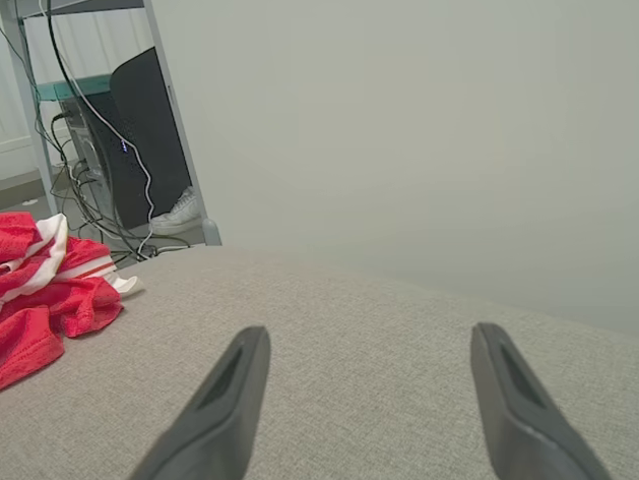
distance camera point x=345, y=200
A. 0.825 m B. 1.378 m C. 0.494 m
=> A
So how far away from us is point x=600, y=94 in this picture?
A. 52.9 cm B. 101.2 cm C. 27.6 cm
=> A
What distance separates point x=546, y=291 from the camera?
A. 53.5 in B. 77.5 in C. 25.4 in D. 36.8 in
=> C
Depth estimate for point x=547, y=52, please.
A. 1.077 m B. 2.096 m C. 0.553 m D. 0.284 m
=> C
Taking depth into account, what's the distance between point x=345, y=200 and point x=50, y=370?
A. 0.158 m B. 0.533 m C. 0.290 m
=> B
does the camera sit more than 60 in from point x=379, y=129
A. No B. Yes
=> A
